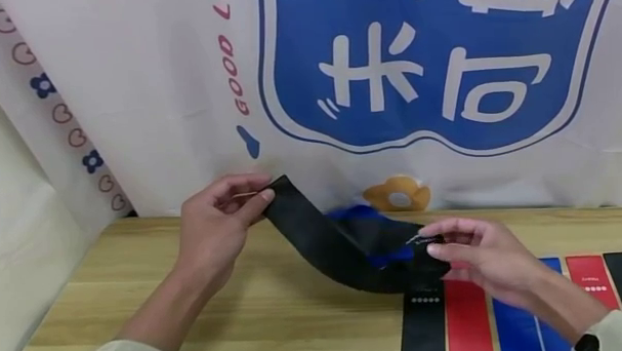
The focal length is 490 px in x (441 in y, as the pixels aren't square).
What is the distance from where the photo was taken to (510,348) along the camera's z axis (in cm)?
54.5

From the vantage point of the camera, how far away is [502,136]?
2.014 feet

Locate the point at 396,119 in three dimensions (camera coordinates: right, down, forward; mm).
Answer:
(106, -77, 611)

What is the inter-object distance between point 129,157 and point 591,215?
653mm

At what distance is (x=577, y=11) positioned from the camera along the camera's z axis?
46.3 cm

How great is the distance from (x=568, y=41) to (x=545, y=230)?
32.2cm

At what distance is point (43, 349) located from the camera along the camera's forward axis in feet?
2.220

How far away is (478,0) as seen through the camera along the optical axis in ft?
1.424

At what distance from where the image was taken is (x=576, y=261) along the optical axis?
2.027 feet

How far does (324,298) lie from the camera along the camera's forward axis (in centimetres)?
65.9

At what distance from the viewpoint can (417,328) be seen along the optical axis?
0.596m

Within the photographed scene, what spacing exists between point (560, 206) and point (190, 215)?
0.524m

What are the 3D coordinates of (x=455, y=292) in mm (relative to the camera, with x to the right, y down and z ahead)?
(181, 166, 612)

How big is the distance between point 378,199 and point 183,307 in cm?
33.3

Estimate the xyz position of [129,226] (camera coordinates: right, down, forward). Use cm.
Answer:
(-24.7, 7.8, 80.6)

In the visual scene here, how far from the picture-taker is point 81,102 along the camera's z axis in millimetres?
652

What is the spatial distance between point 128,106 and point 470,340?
50.4 cm

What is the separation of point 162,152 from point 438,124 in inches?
14.00
